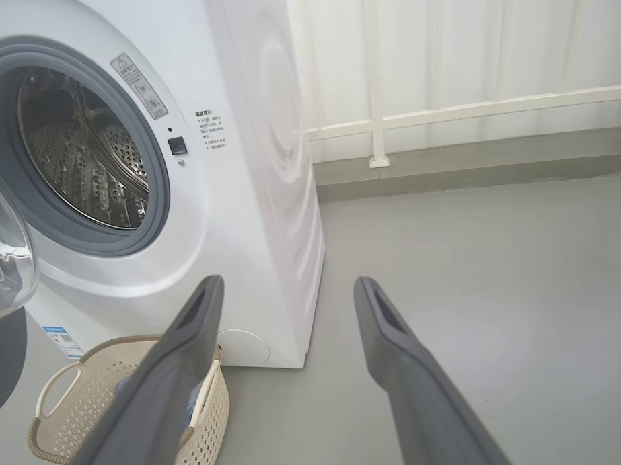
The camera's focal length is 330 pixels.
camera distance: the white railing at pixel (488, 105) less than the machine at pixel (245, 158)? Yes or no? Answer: No.
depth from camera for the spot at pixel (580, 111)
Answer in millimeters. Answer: 1289 millimeters.
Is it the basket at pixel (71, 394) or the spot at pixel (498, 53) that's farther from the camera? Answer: The spot at pixel (498, 53).
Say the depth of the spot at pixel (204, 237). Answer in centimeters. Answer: 48.4 centimeters.
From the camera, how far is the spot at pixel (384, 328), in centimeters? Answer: 8.4 centimeters.
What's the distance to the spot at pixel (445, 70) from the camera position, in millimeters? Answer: 1204 millimeters.
